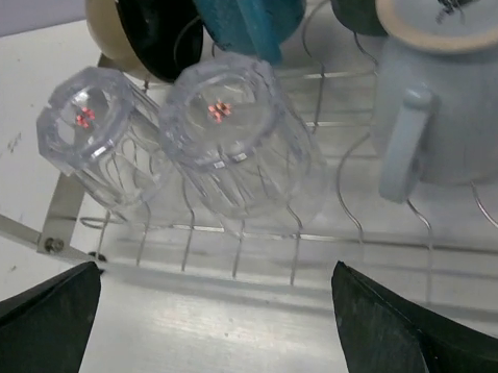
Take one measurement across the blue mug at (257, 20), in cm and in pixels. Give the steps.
Actual span ≈ 7.4 cm
Edges: (202, 20), (301, 20)
Span in pixels = 301 - 202 = 99 px
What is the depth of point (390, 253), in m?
0.282
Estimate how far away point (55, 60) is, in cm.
49.9
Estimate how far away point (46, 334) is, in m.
0.108
